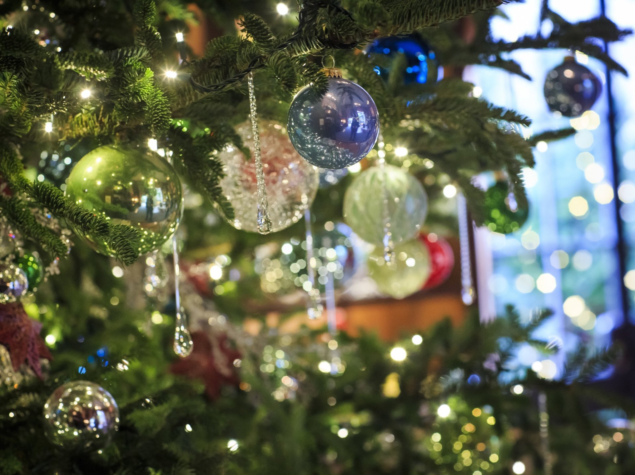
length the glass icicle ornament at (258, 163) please close to 13.6cm
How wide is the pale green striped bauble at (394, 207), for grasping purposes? About 8.7cm.
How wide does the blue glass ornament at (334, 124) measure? Somewhere near 7.4cm.
